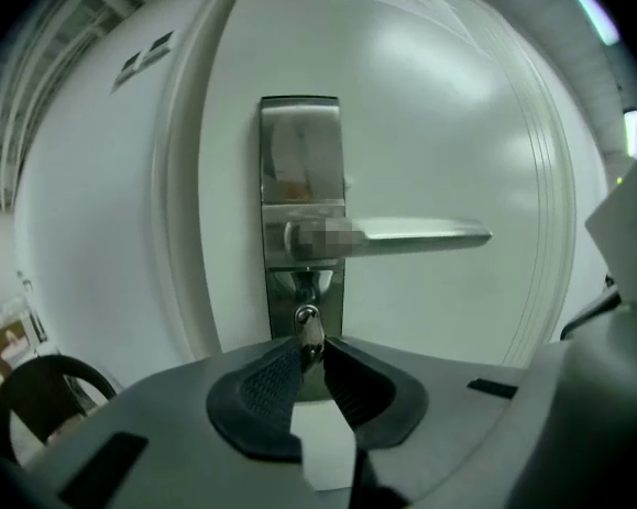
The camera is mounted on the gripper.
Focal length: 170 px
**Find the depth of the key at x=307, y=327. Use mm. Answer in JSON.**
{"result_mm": 137}

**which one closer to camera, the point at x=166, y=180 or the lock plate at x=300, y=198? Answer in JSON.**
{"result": "lock plate at x=300, y=198"}

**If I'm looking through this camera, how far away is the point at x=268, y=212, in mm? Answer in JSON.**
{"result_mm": 121}

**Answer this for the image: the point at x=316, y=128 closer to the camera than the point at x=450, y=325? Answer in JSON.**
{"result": true}

